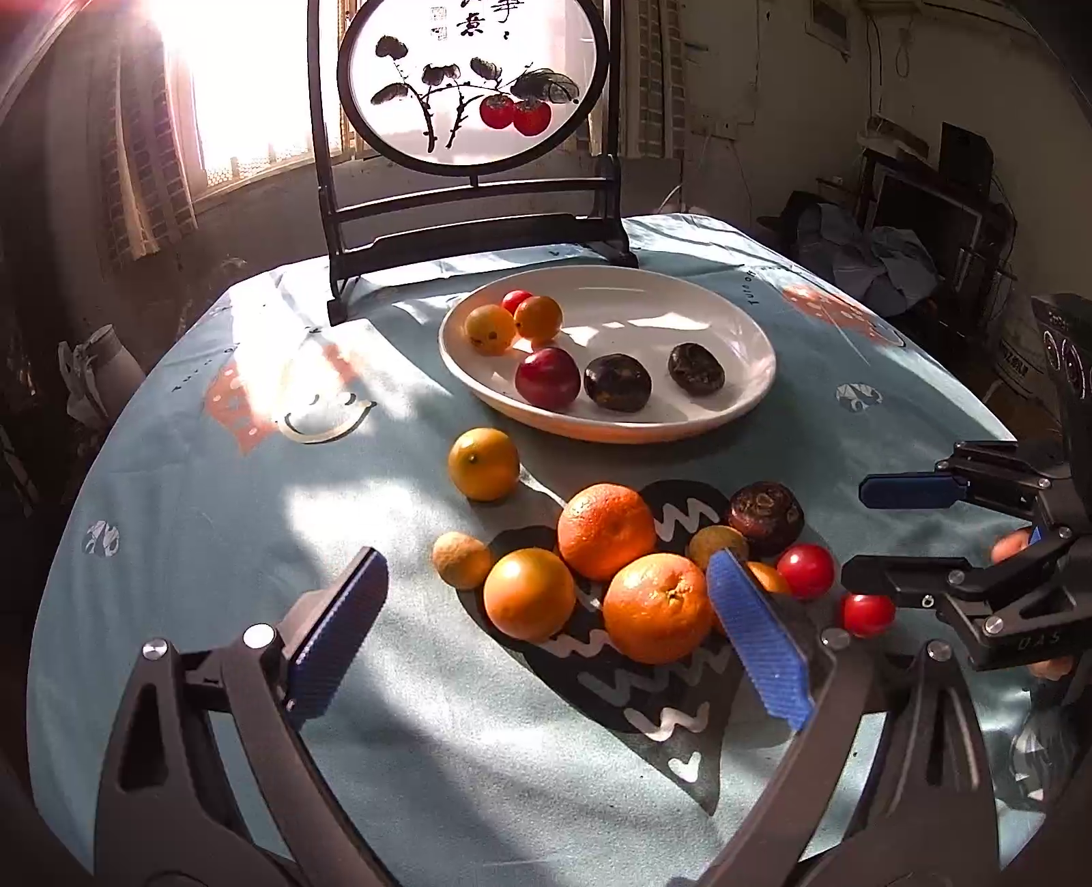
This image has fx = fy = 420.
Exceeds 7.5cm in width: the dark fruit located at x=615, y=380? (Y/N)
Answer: N.
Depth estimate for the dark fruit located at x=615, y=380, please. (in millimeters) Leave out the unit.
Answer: 256
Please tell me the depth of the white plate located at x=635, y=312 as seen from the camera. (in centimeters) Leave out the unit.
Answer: 38.1
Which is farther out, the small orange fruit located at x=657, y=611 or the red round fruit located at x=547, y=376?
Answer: red round fruit
